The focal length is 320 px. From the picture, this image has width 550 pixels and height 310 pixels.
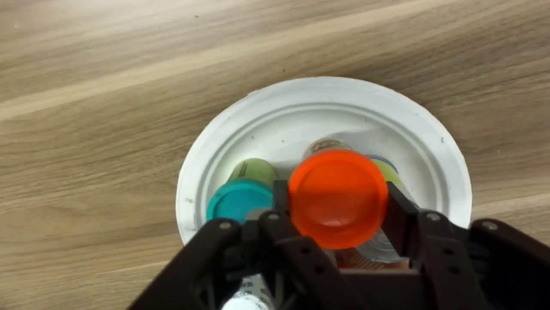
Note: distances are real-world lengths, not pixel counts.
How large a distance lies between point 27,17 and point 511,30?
31.3 cm

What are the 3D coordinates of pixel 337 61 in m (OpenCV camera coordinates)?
(0.041, -0.064, 0.211)

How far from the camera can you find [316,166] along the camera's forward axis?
0.499 ft

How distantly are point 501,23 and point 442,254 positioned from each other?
0.585ft

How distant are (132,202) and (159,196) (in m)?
0.025

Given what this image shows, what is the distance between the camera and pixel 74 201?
26.2 centimetres

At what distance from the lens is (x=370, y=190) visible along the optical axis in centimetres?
15.3

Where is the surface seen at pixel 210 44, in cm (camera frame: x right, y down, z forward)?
(-4.4, -7.5, 21.0)

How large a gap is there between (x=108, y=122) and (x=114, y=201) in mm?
68

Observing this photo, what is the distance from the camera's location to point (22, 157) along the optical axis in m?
0.248

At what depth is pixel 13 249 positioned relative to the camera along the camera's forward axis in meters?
0.284

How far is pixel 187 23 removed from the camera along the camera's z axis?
0.673 feet

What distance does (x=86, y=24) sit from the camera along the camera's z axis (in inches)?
8.17

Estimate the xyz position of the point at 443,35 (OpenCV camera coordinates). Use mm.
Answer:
(107, -78, 202)

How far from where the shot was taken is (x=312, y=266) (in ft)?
0.293

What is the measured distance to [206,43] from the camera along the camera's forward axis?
210mm

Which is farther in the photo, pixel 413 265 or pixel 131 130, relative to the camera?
pixel 131 130

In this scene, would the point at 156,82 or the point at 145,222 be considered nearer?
the point at 156,82

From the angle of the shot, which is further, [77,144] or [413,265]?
[77,144]

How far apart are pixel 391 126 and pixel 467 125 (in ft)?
0.192

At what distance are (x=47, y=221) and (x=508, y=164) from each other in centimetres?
37.5

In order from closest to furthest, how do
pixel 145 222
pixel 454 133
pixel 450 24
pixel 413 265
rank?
pixel 413 265
pixel 450 24
pixel 454 133
pixel 145 222

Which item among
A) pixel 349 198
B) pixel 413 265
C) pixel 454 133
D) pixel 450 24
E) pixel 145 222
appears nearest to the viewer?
pixel 413 265
